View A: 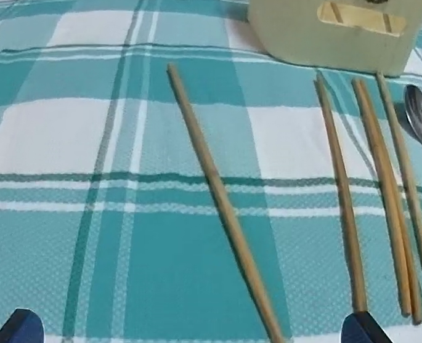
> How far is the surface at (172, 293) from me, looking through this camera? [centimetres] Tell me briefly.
Depth: 16.3 cm.
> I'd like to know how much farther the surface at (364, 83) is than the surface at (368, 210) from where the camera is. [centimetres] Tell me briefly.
Estimated 11.1 cm.
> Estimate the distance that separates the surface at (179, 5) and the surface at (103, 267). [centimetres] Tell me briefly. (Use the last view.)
I'd say 35.1 cm.
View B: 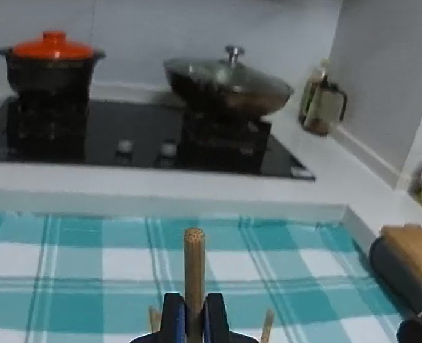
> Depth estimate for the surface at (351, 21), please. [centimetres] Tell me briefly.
The depth is 111.5 cm.
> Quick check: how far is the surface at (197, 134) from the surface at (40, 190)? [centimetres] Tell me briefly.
That's roughly 42.1 cm.
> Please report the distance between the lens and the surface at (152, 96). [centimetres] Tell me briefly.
113.6 cm, roughly.
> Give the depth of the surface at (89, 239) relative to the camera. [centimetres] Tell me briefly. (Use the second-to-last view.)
I'd estimate 17.9 cm.
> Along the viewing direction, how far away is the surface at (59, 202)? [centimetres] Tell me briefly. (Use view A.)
Somewhere near 19.3 cm.
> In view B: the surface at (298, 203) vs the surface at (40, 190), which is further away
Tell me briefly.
the surface at (298, 203)
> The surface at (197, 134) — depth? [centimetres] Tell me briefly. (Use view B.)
Maybe 90.7 cm.
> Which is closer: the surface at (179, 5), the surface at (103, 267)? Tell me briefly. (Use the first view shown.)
That would be the surface at (103, 267).
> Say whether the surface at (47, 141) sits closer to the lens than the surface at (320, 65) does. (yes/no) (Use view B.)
Yes
